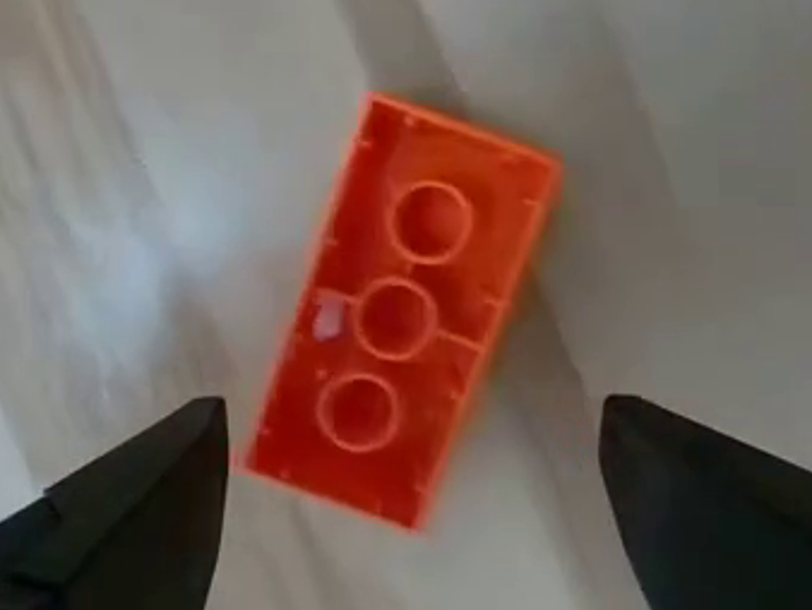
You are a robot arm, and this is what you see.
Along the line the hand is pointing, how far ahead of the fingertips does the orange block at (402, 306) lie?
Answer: 17 mm.
